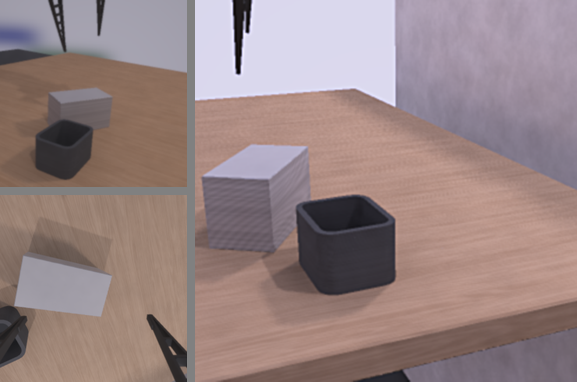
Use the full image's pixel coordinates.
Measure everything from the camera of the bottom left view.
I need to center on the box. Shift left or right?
left
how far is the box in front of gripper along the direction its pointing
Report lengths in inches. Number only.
4.1
